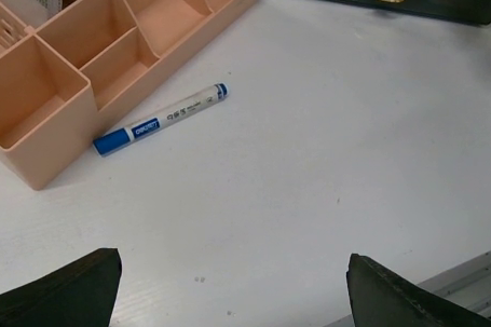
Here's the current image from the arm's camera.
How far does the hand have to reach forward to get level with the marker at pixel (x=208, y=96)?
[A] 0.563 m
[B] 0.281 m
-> B
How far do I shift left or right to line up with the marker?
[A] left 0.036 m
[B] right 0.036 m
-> A
